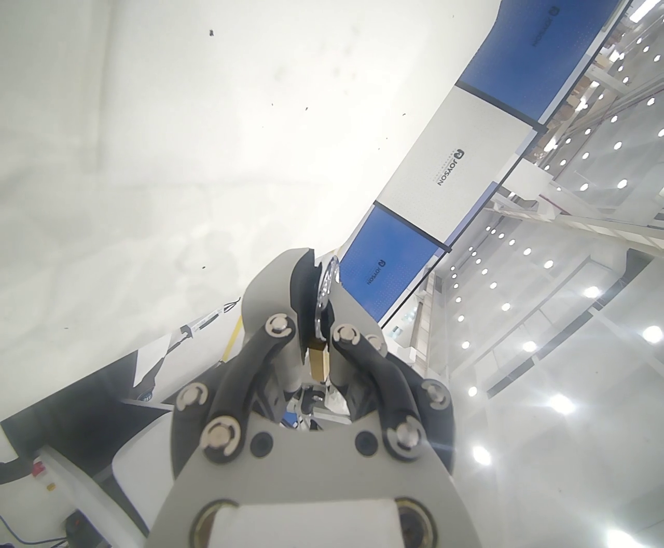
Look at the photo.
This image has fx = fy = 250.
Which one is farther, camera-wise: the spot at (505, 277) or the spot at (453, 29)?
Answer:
spot at (505, 277)
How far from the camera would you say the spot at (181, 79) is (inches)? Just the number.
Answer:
4.3
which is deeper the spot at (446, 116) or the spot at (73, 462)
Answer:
spot at (446, 116)
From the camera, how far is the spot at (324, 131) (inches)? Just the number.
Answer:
9.3
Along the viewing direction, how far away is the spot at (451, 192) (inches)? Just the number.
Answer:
104.4
